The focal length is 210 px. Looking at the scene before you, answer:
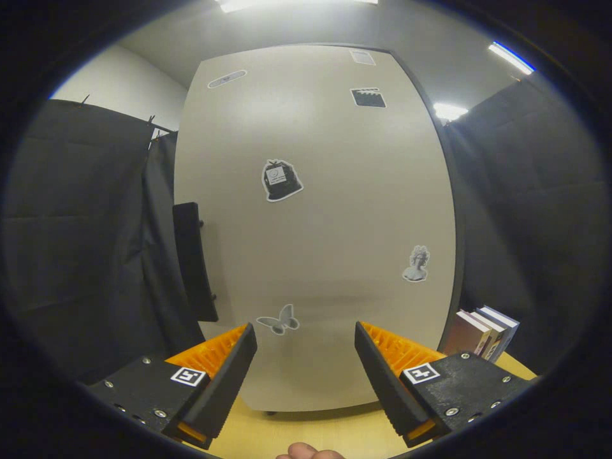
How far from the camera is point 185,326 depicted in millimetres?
774

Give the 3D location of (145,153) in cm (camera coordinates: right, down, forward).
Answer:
(-93.9, -52.5, 87.0)

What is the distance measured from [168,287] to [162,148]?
90.7cm

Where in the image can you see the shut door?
[315,241]

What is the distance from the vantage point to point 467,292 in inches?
27.64

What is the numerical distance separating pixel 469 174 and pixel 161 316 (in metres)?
1.658

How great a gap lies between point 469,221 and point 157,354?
166.5 cm

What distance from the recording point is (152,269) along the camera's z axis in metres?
0.784

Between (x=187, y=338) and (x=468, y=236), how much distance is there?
143.3 cm

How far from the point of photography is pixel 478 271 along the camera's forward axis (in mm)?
671

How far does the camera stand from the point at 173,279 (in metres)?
0.808

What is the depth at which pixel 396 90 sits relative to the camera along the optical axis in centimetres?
21.7

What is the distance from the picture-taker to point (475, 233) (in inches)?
27.91

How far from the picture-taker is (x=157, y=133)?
3.152ft

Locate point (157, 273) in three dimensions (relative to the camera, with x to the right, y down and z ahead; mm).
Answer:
(-705, 232, 789)
